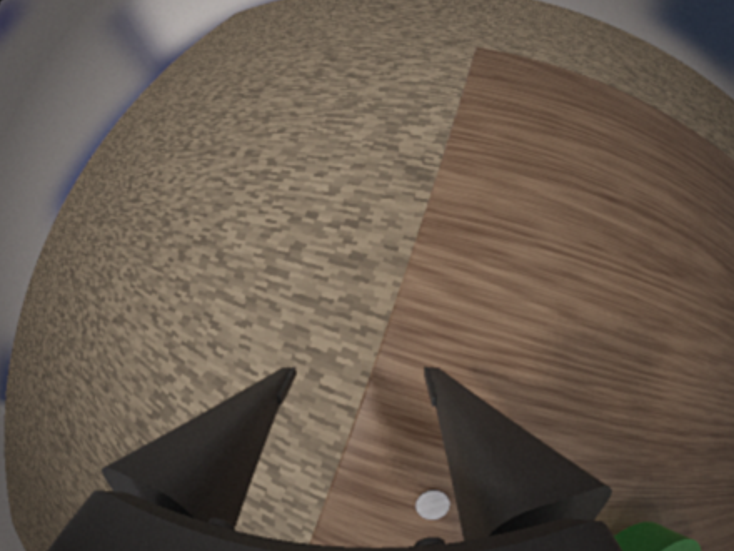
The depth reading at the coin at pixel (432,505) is 140 mm.
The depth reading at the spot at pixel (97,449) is 1005 mm.
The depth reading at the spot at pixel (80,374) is 1211 mm.
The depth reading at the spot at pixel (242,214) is 1324 mm.
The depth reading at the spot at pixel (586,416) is 141 mm.
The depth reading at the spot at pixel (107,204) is 1760 mm.
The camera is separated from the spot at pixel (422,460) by 154 mm.
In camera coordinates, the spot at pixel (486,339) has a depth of 175 mm.
